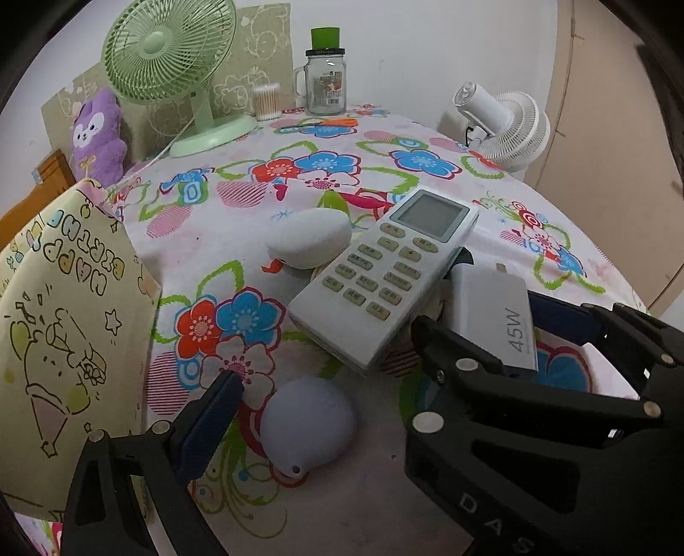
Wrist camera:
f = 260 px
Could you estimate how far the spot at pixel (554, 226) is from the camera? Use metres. 0.200m
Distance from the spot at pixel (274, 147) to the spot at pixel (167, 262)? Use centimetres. 22.0cm
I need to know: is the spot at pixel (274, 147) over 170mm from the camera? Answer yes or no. yes
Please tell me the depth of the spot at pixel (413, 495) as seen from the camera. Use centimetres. 8.5cm
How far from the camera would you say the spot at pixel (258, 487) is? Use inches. 3.4in
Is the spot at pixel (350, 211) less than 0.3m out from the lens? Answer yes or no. yes
